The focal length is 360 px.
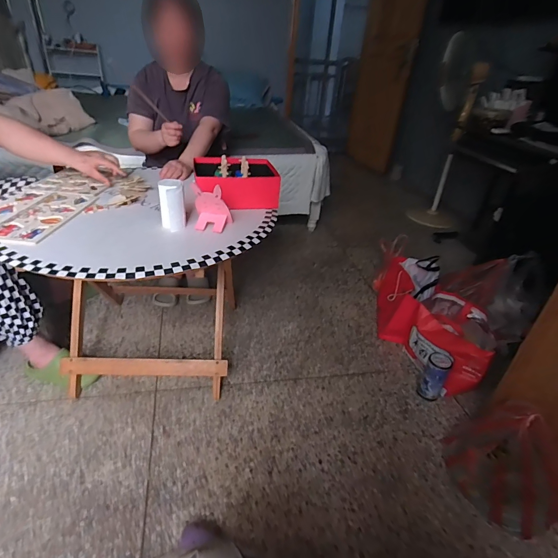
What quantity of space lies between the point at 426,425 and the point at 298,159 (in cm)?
146.9

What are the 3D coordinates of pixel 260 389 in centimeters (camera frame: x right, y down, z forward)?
(-6.4, 38.0, 121.9)

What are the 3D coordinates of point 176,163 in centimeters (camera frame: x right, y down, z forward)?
(-36.7, -41.5, 127.9)

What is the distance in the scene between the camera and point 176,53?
1387mm

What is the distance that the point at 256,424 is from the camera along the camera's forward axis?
110.8 cm

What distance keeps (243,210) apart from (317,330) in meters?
0.69

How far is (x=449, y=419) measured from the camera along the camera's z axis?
1.19m

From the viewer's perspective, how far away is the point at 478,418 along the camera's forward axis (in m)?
1.19

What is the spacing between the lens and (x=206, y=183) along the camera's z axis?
3.320 feet

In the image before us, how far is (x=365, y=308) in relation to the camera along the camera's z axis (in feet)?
5.42

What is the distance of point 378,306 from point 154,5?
1480 millimetres

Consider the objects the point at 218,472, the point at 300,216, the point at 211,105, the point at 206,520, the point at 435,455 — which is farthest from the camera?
the point at 300,216

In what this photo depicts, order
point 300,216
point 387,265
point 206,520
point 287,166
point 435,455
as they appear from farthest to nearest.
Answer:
point 300,216 > point 287,166 > point 387,265 > point 435,455 > point 206,520

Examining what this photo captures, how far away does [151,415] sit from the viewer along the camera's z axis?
1.11 metres

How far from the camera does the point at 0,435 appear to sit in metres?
1.00

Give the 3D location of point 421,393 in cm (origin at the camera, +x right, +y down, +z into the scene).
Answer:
(49.8, 39.9, 124.1)

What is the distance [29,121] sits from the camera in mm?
1686

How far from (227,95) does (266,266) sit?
78.8 cm

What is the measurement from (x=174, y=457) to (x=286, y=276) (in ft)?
3.39

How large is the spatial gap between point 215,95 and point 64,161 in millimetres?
701

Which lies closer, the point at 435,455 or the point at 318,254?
the point at 435,455
